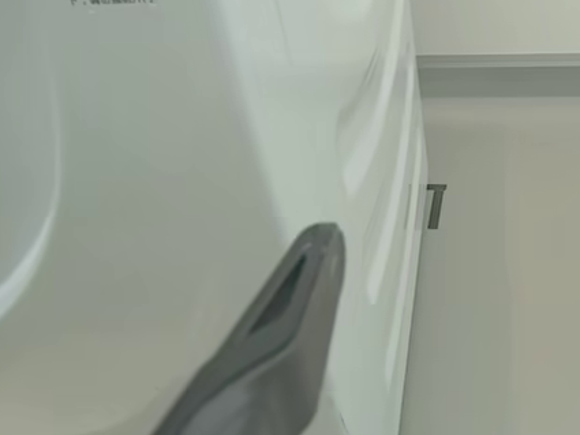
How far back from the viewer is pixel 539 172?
0.754 meters

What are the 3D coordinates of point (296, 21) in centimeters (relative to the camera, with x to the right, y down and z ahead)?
(0.3, -8.5, 29.2)

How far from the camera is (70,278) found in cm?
32.4

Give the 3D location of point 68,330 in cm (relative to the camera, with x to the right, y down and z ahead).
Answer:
(-10.2, 5.3, 35.1)

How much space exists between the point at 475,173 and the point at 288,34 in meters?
0.540

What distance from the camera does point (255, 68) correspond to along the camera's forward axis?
24.9 cm

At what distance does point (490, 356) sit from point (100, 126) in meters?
0.429

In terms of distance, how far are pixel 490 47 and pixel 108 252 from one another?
2.161ft

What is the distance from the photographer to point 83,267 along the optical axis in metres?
0.317

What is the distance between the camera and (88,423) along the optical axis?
1.332 feet

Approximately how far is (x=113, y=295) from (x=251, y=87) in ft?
0.424

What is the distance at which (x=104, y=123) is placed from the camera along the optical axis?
262mm

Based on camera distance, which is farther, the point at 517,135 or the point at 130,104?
the point at 517,135

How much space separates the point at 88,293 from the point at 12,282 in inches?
1.51

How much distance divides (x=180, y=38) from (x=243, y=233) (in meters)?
0.087

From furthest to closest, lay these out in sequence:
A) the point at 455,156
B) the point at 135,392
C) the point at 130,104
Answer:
1. the point at 455,156
2. the point at 135,392
3. the point at 130,104

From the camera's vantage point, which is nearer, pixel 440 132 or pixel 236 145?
pixel 236 145

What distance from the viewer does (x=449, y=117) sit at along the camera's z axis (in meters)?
0.877

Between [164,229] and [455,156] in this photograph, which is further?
[455,156]

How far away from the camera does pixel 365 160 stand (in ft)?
1.388

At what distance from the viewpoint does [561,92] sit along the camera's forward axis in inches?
34.40

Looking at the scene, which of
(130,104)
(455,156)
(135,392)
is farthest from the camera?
(455,156)

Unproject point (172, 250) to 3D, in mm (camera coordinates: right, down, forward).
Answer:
(-47, 13, 300)
